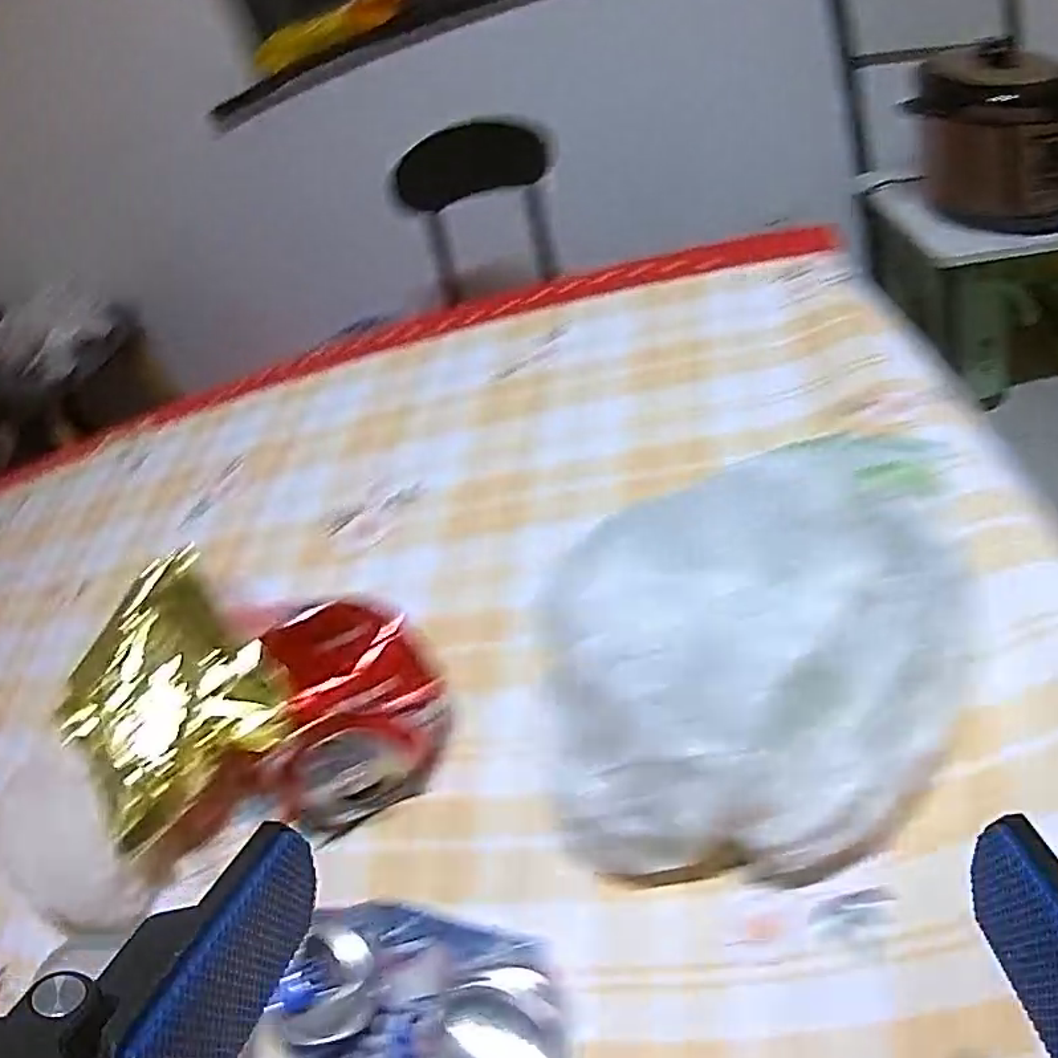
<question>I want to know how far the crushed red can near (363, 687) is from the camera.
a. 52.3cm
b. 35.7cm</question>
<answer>b. 35.7cm</answer>
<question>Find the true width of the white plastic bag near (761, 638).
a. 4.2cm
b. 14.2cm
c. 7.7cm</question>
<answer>b. 14.2cm</answer>
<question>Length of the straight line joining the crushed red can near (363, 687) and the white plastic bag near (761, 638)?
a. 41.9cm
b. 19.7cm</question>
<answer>b. 19.7cm</answer>
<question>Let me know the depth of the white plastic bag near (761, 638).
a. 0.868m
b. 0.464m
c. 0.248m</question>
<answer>c. 0.248m</answer>
